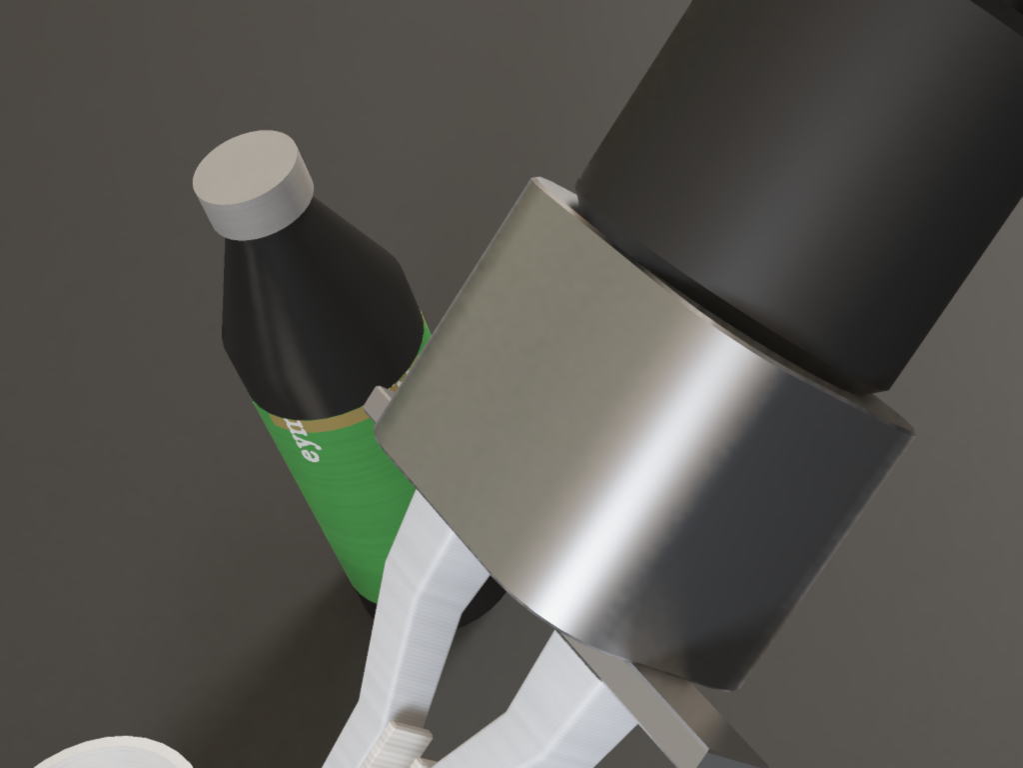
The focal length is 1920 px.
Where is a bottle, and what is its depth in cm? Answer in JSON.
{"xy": [318, 344], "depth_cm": 53.2}
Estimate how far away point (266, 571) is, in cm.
66.1
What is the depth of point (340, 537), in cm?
59.4
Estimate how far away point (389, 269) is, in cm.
54.7
